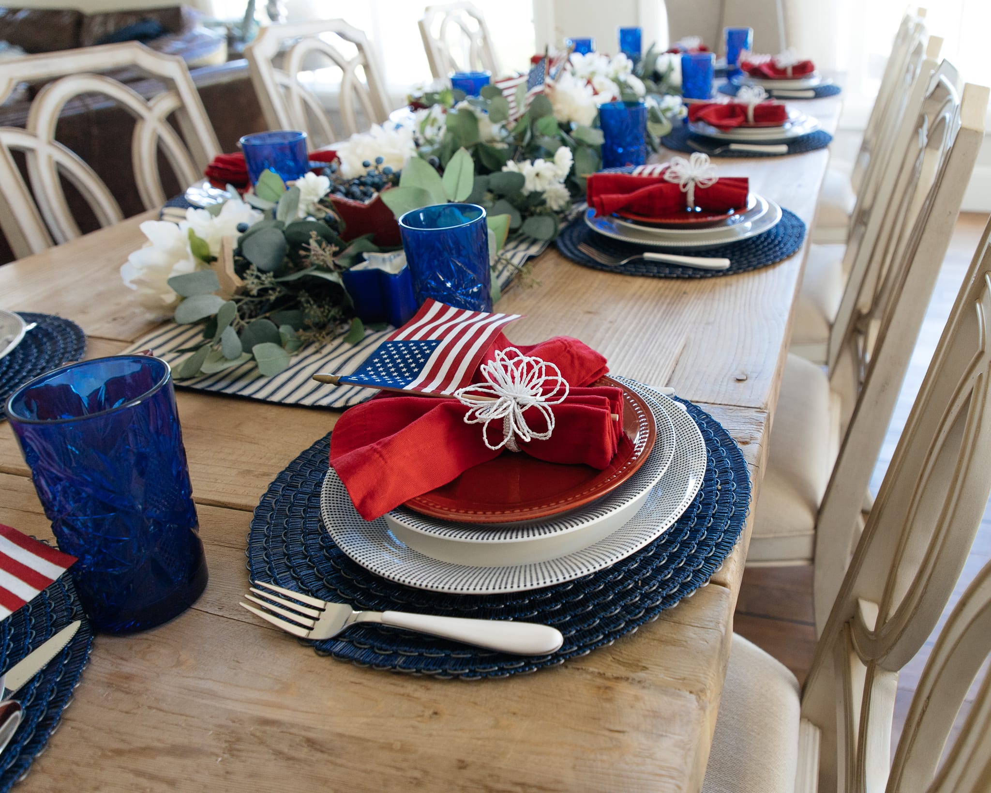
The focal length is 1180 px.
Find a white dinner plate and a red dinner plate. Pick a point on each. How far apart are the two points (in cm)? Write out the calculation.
White dinner plate: at (522, 576), depth ≈ 76.1 cm
Red dinner plate: at (540, 479), depth ≈ 82.2 cm
Difference in the image plane ≈ 6.0 cm
Depth difference = 82.2 - 76.1 = 6.1 cm
Straight-line distance = sqrt(difference in the image plane^2 + depth difference^2) = sqrt(6.0^2 + 6.1^2) = 8.6 cm
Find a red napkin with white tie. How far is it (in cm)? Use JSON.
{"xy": [451, 445], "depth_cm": 82.8}
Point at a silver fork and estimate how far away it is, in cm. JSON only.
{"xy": [345, 617], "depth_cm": 76.7}
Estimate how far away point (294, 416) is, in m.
1.06
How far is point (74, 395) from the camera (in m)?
0.80
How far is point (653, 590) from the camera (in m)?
0.77
